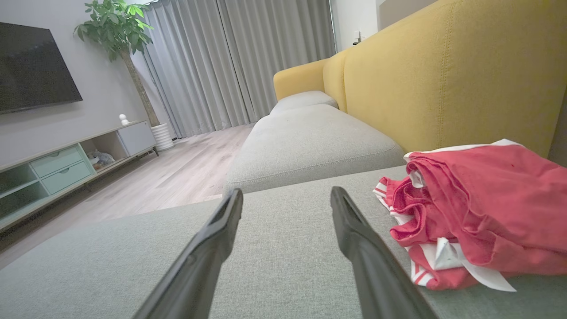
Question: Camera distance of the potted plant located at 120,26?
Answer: From the lens, the potted plant located at 120,26 is about 247.7 centimeters away.

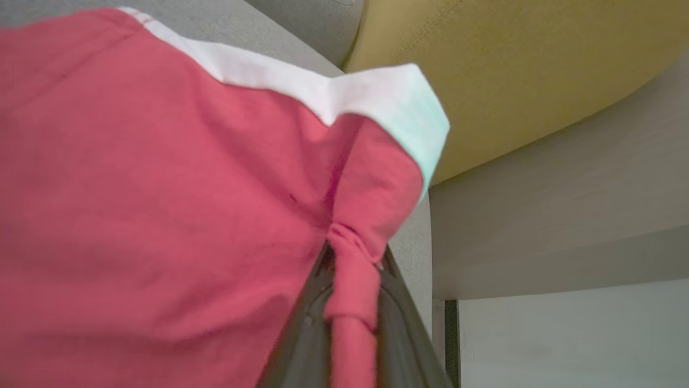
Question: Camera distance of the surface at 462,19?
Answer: From the lens, the surface at 462,19 is about 33.0 centimeters away.

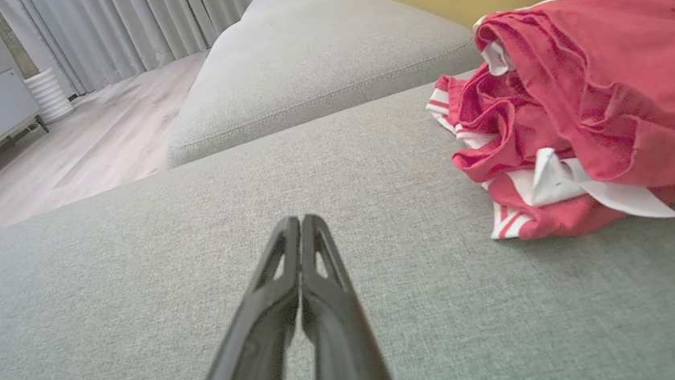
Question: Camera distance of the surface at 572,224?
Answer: From the lens, the surface at 572,224 is about 18.4 centimeters away.

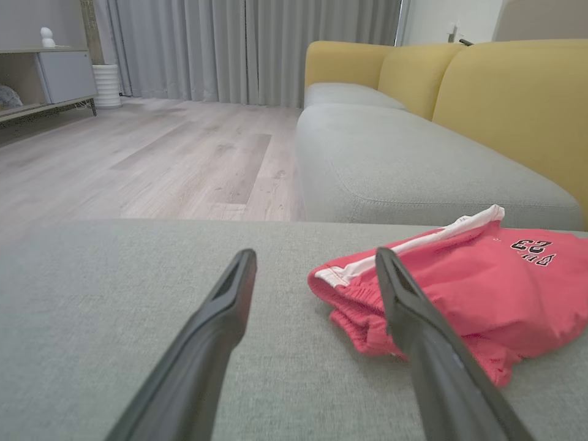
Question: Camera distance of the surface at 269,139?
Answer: From the lens, the surface at 269,139 is about 210.1 centimeters away.

